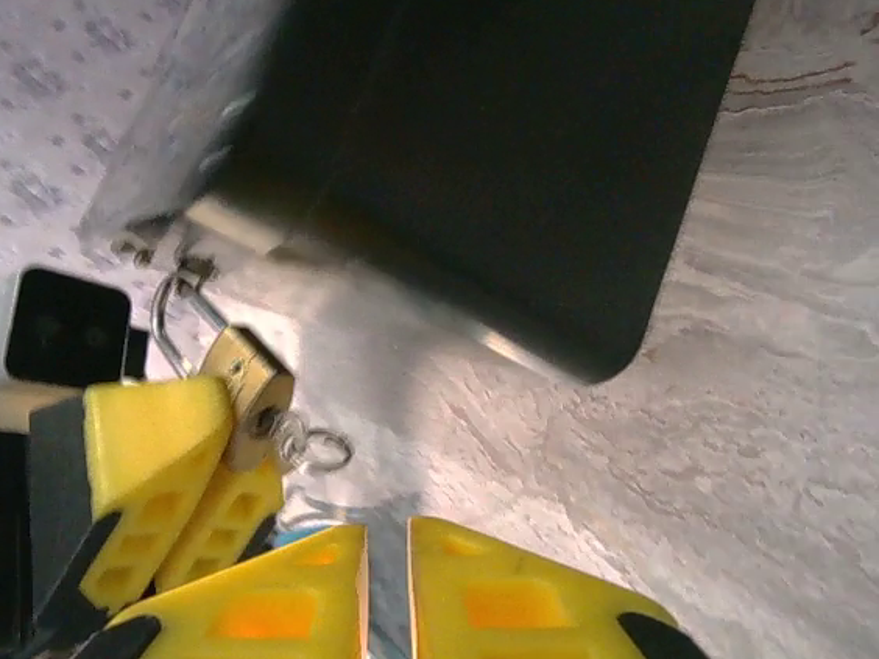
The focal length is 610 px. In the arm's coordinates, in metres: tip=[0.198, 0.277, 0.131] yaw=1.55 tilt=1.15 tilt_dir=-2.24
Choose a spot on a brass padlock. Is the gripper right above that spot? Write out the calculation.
Brass padlock: at (257, 377)
Spot straight below the gripper: (786, 489)
Offset right in the picture ≈ -0.059 m
Offset up in the picture ≈ 0.030 m
Picture right, in the arm's axes = (cos(yaw), sin(yaw)) = (cos(1.55), sin(1.55)) = (0.021, 1.000)
Picture up, in the arm's axes = (-sin(yaw), cos(yaw)) = (-1.000, 0.021)
Move = offset right · picture right + offset up · picture up = -0.059 · (0.021, 1.000) + 0.030 · (-1.000, 0.021) = (-0.031, -0.058) m
Goal = tip + move = (0.198, 0.277) + (-0.031, -0.058) = (0.167, 0.219) m
Distance to move = √((-0.031)² + (-0.058)²) = 0.066 m
Lined up (within 0.02 m)? 0.066 ≥ 0.02, so no
